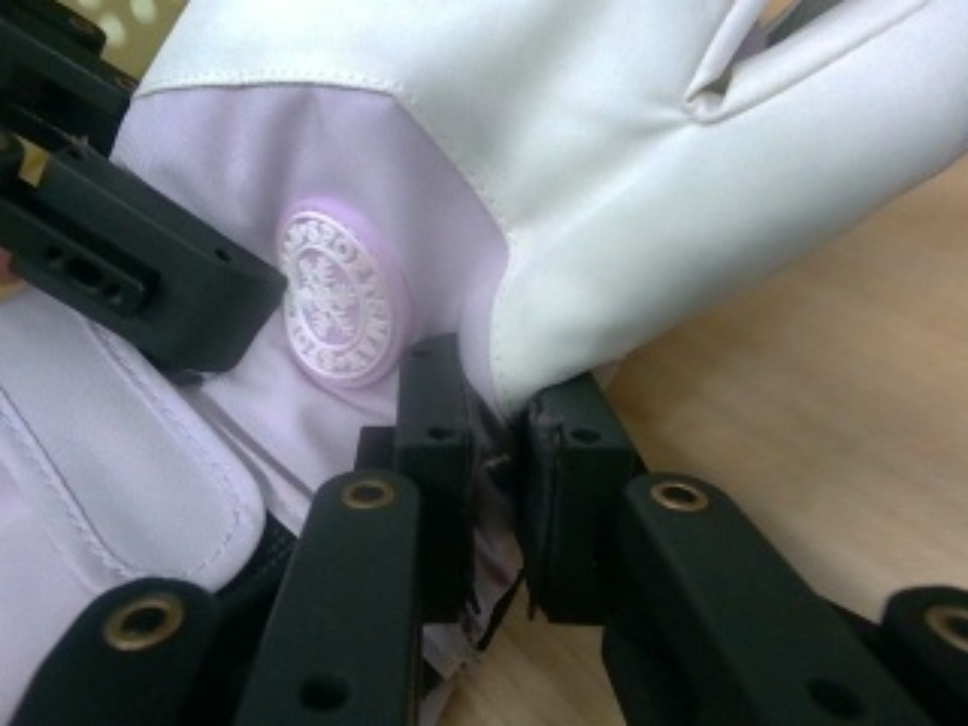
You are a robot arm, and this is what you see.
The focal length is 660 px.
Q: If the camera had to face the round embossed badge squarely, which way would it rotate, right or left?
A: Left
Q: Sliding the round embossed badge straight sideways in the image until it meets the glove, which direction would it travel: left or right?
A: Right
